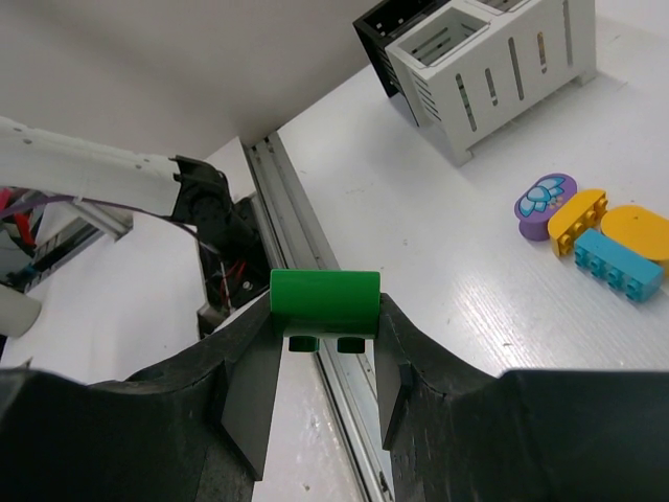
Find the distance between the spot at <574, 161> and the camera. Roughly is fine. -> 43 cm.
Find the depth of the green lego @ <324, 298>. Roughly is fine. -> 13 cm.
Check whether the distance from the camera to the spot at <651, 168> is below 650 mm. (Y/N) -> Y.
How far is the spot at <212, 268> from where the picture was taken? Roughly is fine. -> 61 cm.
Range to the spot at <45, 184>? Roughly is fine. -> 41 cm.
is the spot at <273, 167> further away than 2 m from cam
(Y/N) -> N.
